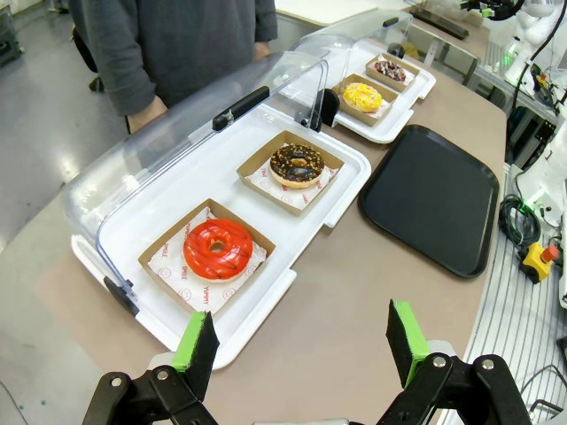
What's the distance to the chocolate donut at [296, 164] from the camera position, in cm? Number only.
54.6
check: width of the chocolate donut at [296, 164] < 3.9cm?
No.
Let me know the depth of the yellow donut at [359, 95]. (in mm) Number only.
687
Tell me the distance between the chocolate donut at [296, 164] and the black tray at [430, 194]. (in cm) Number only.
27.5
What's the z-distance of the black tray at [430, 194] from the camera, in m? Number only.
0.590
